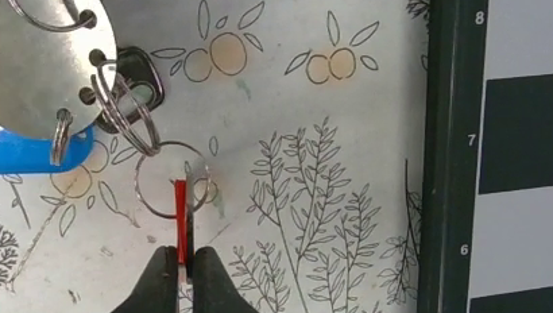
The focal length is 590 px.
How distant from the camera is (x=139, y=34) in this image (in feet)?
0.55

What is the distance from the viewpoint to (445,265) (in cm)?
19.3

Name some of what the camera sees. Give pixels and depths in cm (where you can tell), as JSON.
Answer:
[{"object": "red key tag", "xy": [181, 216]}, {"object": "keyring", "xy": [115, 112]}, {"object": "blue key tag", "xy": [4, 151], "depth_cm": 15.1}]

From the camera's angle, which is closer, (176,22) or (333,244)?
(176,22)

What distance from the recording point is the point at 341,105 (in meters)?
0.19

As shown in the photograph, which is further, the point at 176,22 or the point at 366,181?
the point at 366,181

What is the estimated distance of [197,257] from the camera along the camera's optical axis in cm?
13.2

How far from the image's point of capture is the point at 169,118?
0.18 meters

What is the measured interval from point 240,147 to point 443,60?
2.52 inches

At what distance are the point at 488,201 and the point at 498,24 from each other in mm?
53

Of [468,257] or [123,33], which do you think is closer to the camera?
[123,33]

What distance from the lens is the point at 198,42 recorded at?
0.17 metres

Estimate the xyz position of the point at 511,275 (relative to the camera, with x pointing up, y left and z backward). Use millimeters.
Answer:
(-39, -76, -201)

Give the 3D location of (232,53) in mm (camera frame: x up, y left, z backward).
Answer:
(31, 14, -178)

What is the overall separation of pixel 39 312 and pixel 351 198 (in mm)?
109

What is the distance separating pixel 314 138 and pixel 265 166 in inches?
0.73

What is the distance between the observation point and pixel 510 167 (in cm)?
19.2

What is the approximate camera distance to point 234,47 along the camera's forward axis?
17.8cm
